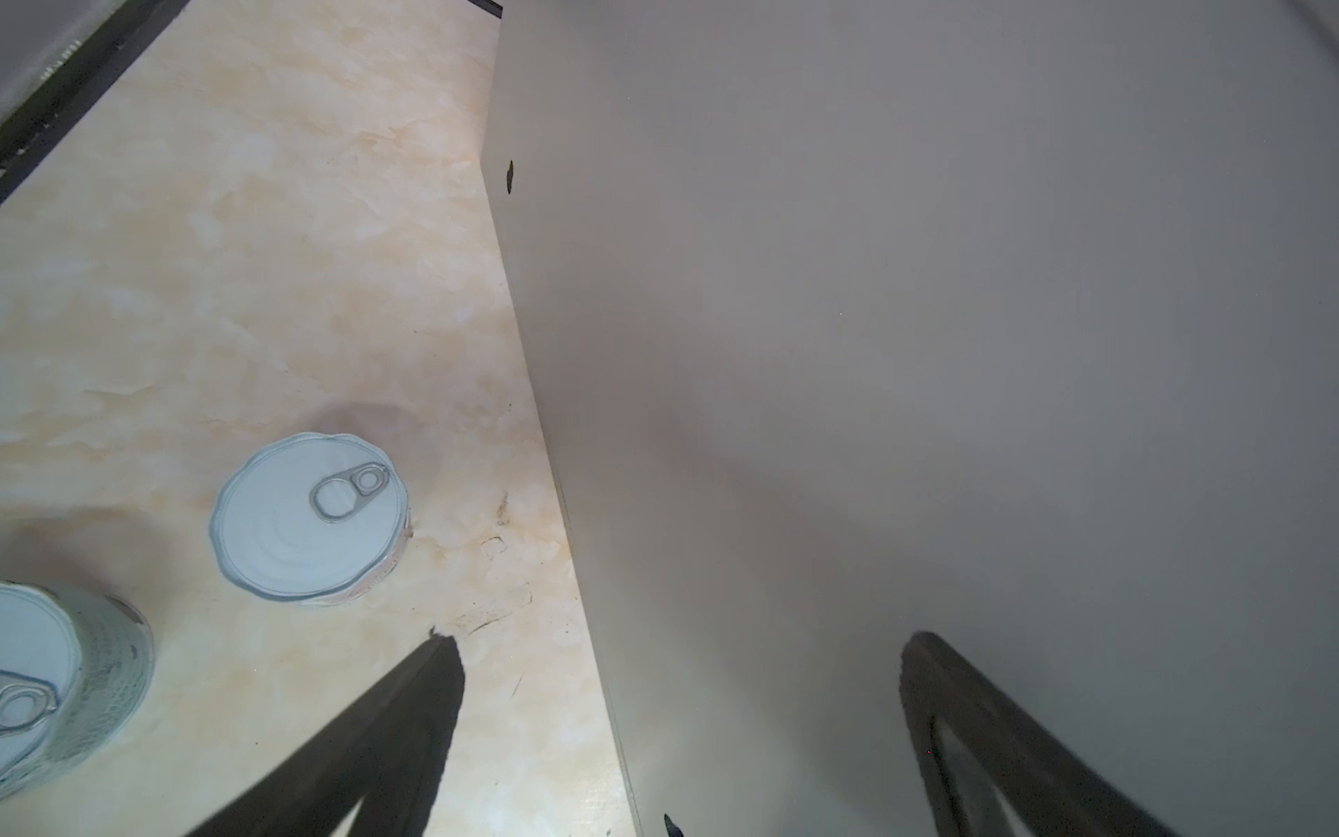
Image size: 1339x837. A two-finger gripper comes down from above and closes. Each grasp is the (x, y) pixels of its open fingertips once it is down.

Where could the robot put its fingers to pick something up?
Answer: [[227, 599], [405, 465]]

